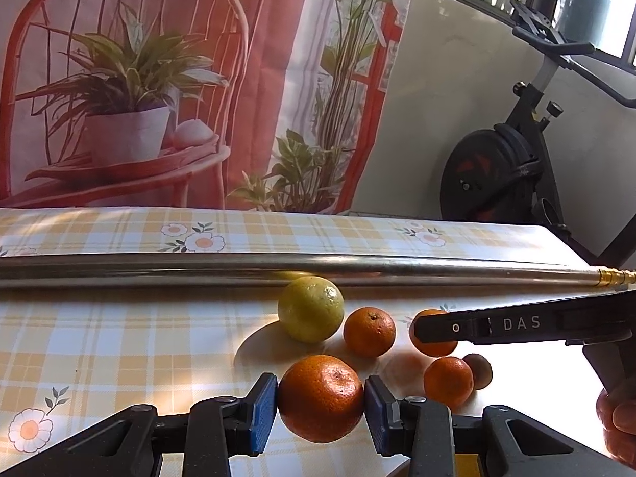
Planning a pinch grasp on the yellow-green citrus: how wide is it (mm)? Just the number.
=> 46
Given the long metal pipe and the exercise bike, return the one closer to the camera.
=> long metal pipe
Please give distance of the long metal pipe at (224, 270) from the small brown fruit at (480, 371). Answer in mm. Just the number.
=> 208
